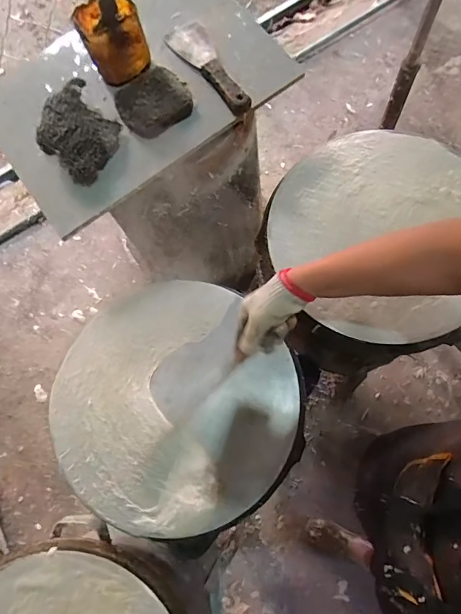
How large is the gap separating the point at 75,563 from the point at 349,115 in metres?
1.892

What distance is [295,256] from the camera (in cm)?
68.4

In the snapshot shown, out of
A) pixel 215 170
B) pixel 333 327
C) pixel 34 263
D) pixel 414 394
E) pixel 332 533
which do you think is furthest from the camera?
pixel 34 263

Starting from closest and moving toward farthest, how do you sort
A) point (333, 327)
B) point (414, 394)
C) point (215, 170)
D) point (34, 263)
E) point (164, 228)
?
point (333, 327)
point (215, 170)
point (164, 228)
point (414, 394)
point (34, 263)

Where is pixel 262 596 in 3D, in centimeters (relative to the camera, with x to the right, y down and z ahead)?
(10.3, 93.6, 124.4)

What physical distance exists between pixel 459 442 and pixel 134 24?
0.777 m

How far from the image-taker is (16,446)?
4.799 ft

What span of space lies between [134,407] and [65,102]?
492mm

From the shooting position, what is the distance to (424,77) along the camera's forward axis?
1.838 meters

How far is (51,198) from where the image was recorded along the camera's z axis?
665 millimetres

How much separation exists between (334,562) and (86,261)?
4.645 ft

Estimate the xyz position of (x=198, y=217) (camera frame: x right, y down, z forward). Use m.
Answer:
(-0.062, -0.176, 0.810)

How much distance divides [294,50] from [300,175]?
160.6 cm

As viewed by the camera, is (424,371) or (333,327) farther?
(424,371)

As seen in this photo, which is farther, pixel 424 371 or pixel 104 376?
pixel 424 371

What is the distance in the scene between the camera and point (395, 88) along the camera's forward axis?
117.2cm

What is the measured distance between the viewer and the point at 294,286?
1.747 feet

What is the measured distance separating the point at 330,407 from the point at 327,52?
1612 millimetres

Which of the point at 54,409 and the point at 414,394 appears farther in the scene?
the point at 414,394

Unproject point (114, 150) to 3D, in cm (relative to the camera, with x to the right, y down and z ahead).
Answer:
(-18.5, -25.0, 67.5)

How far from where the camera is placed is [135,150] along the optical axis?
683 mm

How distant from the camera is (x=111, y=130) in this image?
0.674m

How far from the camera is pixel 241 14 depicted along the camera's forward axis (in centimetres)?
72.7
